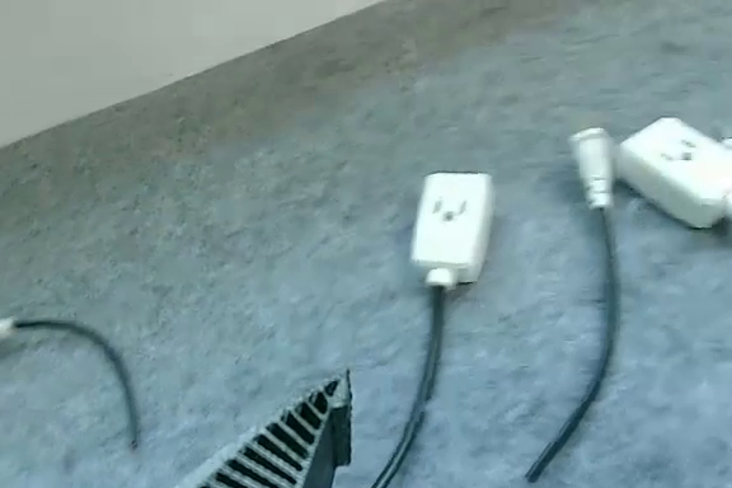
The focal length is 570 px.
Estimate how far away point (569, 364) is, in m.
0.224
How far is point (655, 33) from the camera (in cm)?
32.3
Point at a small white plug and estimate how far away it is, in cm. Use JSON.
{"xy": [592, 141], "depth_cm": 26.0}
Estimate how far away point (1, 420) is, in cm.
28.1
